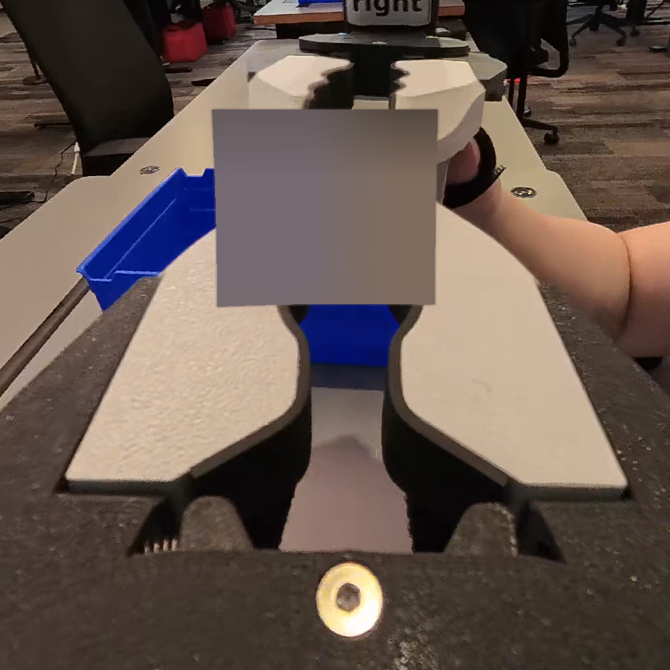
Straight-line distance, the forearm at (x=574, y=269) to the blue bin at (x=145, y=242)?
399 mm.
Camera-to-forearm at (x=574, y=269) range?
392 mm.
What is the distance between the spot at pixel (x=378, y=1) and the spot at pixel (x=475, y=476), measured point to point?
223 mm.
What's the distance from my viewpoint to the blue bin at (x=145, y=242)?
537 mm.
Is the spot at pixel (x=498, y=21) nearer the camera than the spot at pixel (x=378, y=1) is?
Nope.
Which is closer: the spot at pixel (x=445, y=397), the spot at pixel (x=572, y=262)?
The spot at pixel (x=445, y=397).
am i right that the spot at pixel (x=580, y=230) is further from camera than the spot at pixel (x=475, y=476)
Yep.
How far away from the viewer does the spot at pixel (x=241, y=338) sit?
85 mm.
